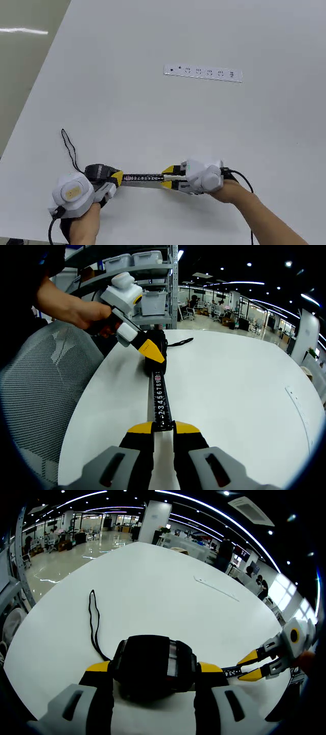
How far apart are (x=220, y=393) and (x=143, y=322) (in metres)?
0.933

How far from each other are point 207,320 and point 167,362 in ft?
16.003

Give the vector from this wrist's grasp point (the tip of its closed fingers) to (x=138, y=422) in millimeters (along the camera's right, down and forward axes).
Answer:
(-44, 17, 24)

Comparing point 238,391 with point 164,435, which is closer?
point 164,435

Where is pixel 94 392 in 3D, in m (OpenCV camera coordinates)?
(-0.152, 0.046, 0.192)

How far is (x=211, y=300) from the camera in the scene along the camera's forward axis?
468.1cm

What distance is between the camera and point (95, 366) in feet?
0.925

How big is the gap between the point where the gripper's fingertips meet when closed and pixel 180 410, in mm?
48

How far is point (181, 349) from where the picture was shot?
13.37 inches

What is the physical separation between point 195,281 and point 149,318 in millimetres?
6071

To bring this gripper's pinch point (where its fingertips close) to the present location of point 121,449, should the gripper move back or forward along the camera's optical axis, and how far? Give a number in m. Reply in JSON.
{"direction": "back", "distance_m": 0.071}

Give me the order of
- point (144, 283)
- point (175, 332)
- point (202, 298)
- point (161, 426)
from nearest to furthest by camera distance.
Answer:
point (161, 426) → point (175, 332) → point (144, 283) → point (202, 298)

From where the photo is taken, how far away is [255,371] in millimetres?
249

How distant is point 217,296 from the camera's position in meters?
4.467

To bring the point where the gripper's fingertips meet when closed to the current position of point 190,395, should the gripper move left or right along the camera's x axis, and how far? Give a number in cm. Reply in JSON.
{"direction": "right", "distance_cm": 4.4}

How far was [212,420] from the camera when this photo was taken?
0.149 metres

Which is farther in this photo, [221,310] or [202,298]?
[202,298]

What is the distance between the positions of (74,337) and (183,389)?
0.316m

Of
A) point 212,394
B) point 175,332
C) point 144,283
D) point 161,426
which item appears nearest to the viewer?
point 161,426

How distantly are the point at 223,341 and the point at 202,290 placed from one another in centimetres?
639.0

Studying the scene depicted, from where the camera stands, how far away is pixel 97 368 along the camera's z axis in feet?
0.866

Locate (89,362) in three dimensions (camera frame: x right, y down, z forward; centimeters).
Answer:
(-22.2, -2.6, 26.3)

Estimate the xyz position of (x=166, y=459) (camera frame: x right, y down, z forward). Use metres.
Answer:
(0.001, 0.114, 0.105)

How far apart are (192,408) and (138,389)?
107 mm

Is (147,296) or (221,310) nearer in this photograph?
(147,296)

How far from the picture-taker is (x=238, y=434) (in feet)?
0.394

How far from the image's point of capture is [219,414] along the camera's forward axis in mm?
156
